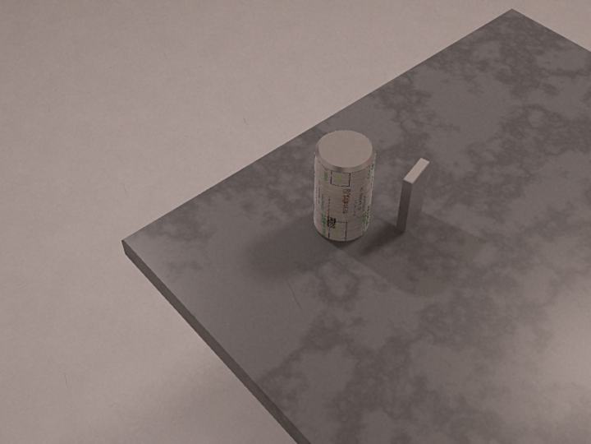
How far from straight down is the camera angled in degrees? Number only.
41
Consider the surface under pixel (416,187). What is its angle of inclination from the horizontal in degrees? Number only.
90
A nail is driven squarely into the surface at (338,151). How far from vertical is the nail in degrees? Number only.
0
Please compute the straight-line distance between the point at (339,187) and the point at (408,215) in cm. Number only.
10.7
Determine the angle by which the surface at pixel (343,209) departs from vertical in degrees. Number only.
0
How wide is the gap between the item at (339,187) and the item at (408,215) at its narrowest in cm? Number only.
3.3
